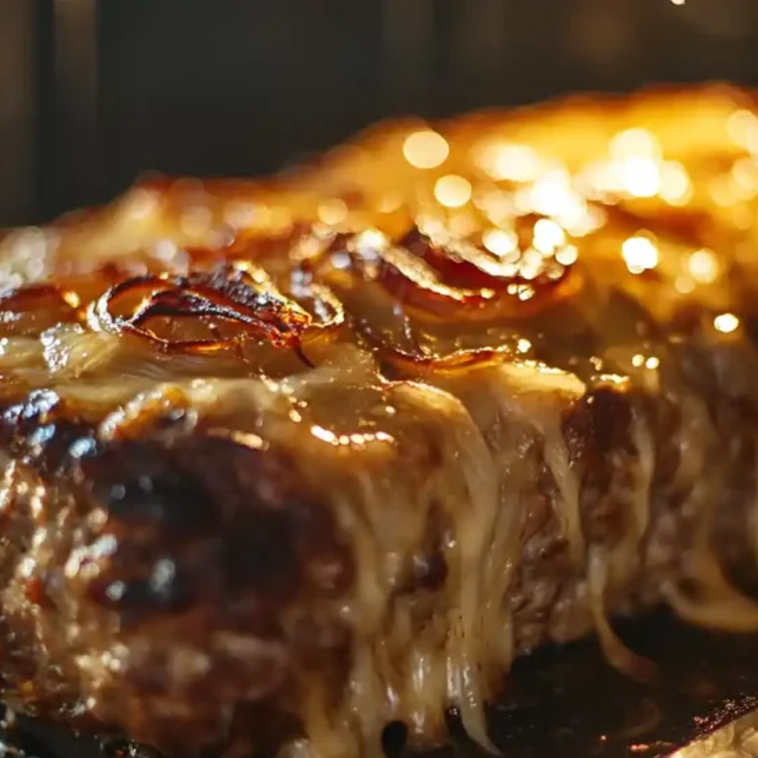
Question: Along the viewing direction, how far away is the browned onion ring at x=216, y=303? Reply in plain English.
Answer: Depth: 33 cm.

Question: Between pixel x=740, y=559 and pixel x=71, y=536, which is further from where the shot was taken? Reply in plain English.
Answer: I'd go with pixel x=740, y=559.

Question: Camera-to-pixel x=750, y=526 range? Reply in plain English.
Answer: I'd say 37 cm.

